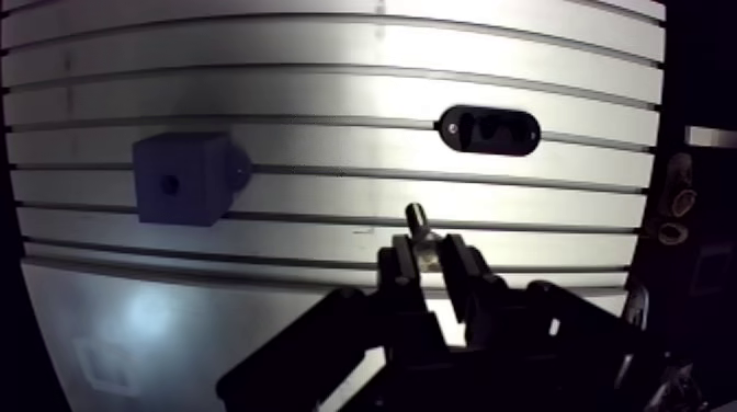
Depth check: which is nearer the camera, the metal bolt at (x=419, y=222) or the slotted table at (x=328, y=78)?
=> metal bolt
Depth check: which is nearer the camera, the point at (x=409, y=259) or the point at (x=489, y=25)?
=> point at (x=409, y=259)
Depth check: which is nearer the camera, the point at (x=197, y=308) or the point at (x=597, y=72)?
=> point at (x=597, y=72)
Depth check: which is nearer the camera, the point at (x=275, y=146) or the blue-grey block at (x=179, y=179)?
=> blue-grey block at (x=179, y=179)
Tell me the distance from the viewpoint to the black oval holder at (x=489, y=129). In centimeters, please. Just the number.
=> 38.0
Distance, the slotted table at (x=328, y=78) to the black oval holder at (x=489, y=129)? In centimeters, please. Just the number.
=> 16.0
